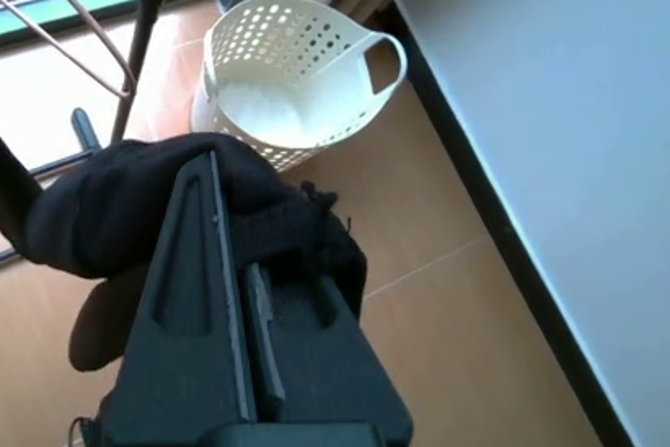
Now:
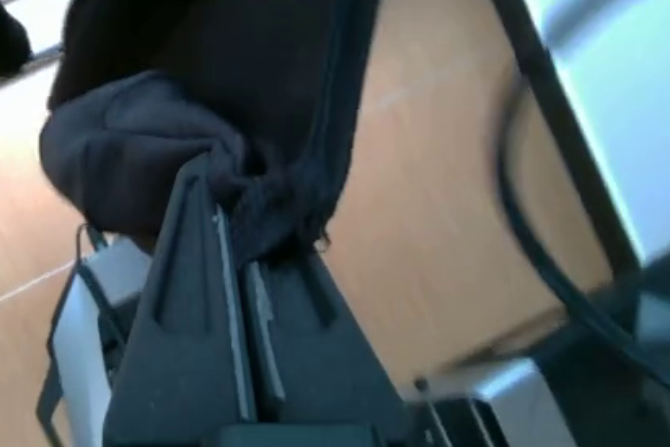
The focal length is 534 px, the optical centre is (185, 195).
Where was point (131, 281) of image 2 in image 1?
out of view
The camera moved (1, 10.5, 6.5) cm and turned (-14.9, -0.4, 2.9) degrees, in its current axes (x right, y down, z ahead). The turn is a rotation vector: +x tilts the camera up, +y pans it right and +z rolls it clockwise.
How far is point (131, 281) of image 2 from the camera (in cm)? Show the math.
Same point in image 1: out of view, so can't triangulate
Estimated depth ≈ 98.8 cm
